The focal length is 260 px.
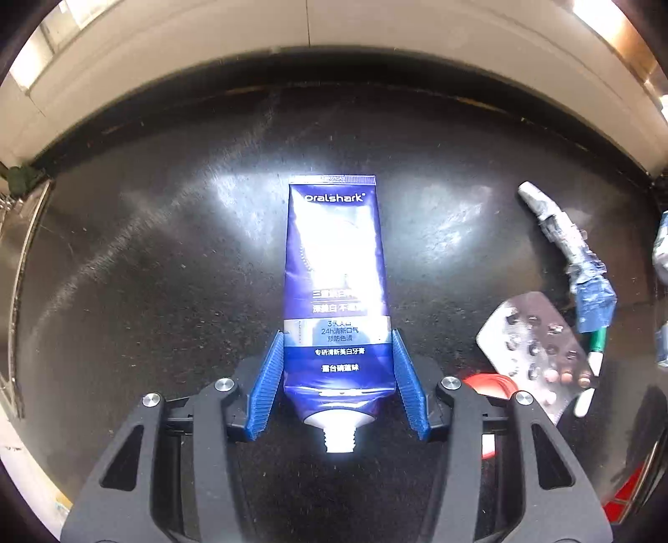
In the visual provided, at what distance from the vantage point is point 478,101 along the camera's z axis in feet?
0.656

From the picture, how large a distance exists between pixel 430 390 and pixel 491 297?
105 millimetres

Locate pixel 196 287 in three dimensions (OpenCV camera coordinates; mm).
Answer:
(-91, 9, 153)

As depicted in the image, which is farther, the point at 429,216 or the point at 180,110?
the point at 180,110

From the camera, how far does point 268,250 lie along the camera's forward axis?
6.29 inches

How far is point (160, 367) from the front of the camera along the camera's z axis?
0.137 meters

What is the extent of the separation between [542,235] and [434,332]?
5.33 inches

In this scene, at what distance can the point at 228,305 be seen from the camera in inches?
5.90

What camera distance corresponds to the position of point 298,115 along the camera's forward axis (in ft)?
0.652

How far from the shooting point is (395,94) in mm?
208

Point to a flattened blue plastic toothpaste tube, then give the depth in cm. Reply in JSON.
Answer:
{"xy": [336, 284], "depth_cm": 12.5}

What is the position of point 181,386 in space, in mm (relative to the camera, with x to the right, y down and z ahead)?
(-99, 72, 133)

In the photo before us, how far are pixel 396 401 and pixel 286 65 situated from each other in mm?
293

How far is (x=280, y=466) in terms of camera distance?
0.120m

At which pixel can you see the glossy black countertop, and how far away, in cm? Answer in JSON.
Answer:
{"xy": [146, 259], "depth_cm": 16.0}

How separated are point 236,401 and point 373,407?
0.059 m

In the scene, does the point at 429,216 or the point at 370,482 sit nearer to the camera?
the point at 370,482

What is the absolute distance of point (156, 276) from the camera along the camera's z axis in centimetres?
15.6

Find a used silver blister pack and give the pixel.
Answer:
(539, 355)

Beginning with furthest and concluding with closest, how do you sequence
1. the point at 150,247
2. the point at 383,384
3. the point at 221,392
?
the point at 150,247
the point at 383,384
the point at 221,392
